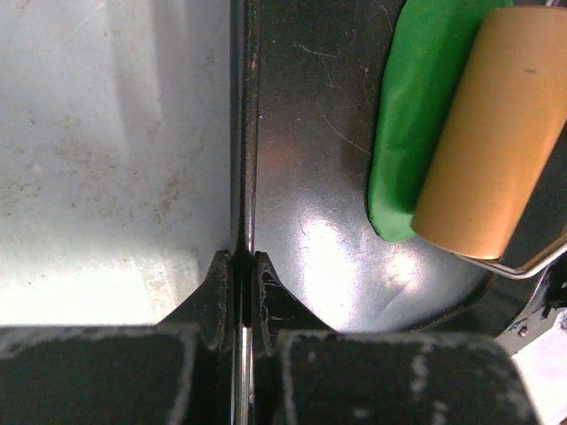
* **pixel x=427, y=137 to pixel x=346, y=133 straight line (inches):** 1.8
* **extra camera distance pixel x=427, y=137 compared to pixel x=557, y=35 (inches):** 1.5
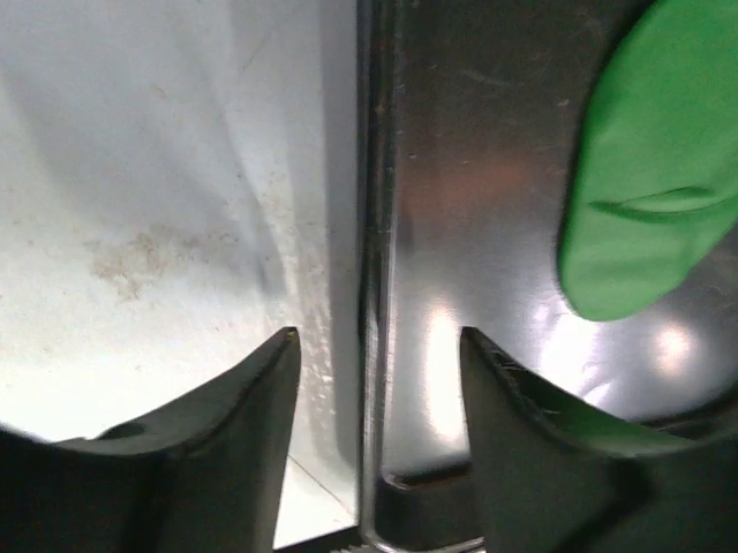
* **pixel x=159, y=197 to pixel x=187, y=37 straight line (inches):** 1.6
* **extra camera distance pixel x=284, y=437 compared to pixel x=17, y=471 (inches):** 3.4
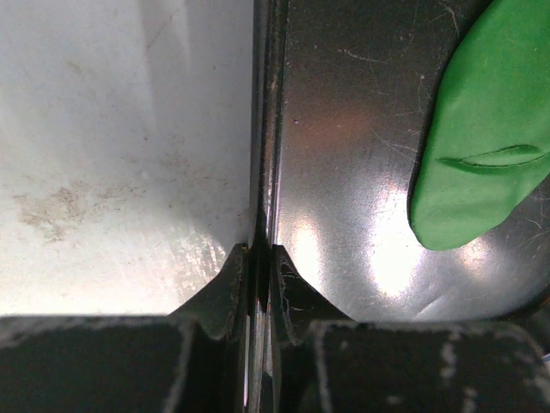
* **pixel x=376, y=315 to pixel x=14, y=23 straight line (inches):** 8.0
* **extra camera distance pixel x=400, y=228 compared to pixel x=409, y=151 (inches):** 1.0
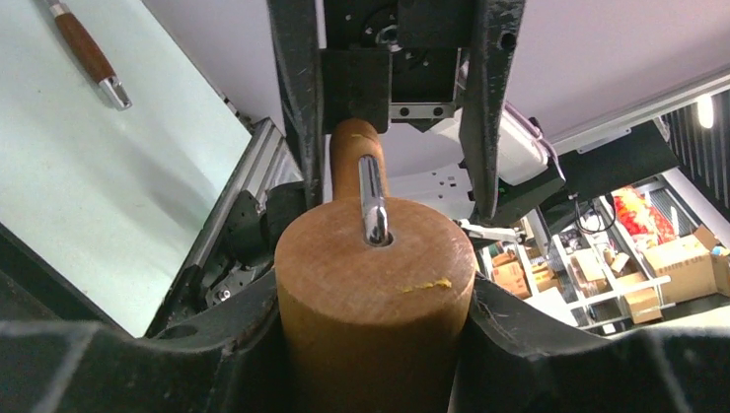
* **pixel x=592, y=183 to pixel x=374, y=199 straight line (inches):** 38.5
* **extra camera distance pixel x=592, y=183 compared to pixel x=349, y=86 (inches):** 27.4
